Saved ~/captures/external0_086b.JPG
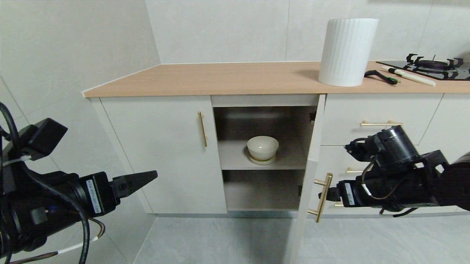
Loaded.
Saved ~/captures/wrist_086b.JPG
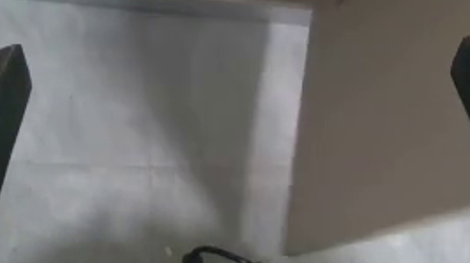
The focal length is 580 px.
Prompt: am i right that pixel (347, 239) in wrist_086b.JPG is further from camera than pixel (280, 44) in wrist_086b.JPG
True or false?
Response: False

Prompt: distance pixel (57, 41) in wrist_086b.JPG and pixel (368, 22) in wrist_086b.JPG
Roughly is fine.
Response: 459 millimeters

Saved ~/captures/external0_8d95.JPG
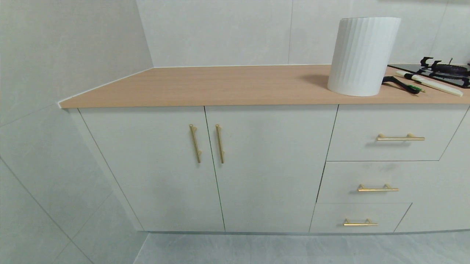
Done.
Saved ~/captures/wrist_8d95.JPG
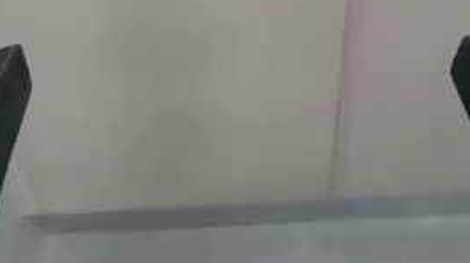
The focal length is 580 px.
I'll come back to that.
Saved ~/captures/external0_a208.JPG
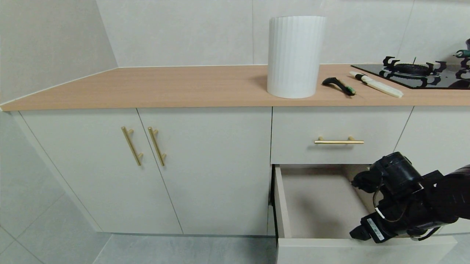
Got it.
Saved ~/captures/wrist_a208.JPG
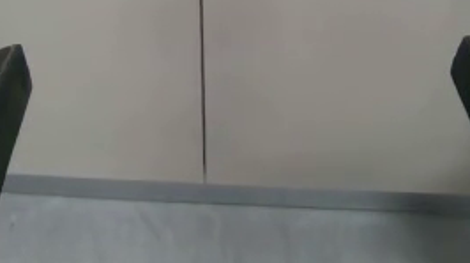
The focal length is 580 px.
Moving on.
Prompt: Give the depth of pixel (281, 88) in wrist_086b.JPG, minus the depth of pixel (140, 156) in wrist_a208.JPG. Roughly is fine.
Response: 240 millimeters

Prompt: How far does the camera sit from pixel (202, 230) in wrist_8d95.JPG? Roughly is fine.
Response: 889 millimeters

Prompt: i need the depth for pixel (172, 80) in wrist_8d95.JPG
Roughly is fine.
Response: 647 millimeters

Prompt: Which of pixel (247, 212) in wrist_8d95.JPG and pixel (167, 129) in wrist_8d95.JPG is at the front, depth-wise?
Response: Pixel (167, 129) in wrist_8d95.JPG

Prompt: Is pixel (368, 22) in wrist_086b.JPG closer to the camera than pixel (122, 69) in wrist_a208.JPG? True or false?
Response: False

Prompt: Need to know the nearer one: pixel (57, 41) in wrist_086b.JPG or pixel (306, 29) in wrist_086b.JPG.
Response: Pixel (57, 41) in wrist_086b.JPG

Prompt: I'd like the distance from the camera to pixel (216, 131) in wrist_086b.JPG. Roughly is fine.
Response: 927 millimeters

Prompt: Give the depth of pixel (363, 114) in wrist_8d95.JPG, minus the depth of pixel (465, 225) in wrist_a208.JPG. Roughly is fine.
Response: -172 millimeters

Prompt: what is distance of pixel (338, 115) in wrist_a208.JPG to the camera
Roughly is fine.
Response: 696 millimeters

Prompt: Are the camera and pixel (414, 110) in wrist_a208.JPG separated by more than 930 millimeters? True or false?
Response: False

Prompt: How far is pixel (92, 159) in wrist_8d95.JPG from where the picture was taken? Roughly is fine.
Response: 716 millimeters

